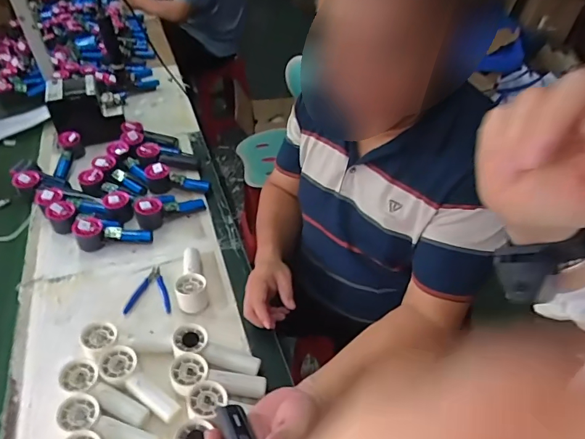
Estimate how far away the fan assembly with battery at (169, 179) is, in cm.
102.7
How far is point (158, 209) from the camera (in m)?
0.957
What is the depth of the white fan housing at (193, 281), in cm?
83.1
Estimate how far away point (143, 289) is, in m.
0.830
